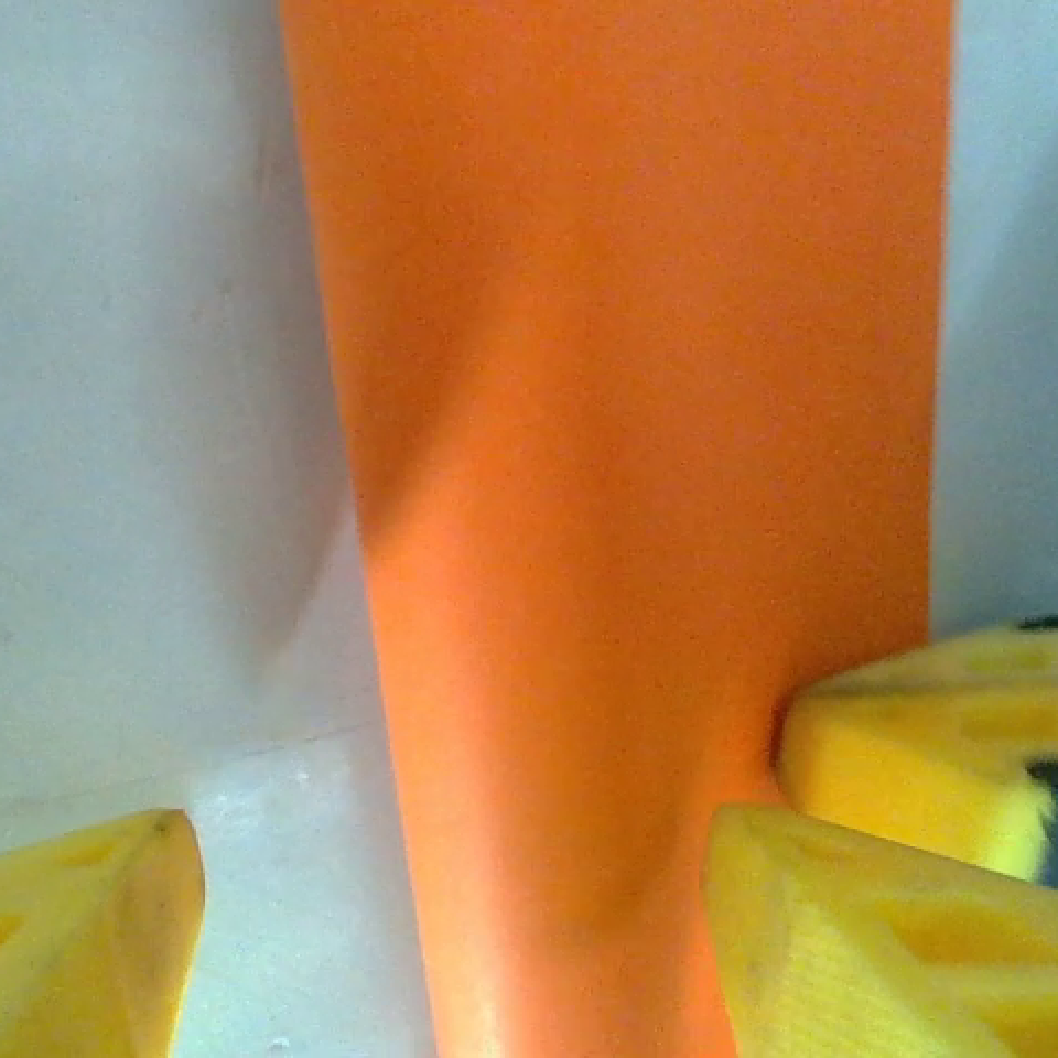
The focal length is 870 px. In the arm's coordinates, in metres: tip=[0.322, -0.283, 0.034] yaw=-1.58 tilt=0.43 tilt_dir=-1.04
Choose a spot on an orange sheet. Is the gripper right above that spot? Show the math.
Orange sheet: pixel (627, 232)
Going straight down, the gripper lands at: (409, 791)
Error right in the picture ≈ 0.024 m
Error up in the picture ≈ 0.065 m
Picture right, in the arm's axes = (cos(yaw), sin(yaw)) = (cos(-1.58), sin(-1.58)) = (-0.009, -1.000)
Picture up, in the arm's axes = (-sin(yaw), cos(yaw)) = (1.000, -0.009)
Move = error right × picture right + error up × picture up = 0.024 × (-0.009, -1.000) + 0.065 × (1.000, -0.009) = (0.065, -0.025) m
New position = tip + move = (0.322, -0.283) + (0.065, -0.025) = (0.387, -0.308) m
Distance to move = √(0.065² + (-0.025)²) = 0.070 m
Lined up (within 0.02 m)? 0.070 ≥ 0.02, so no
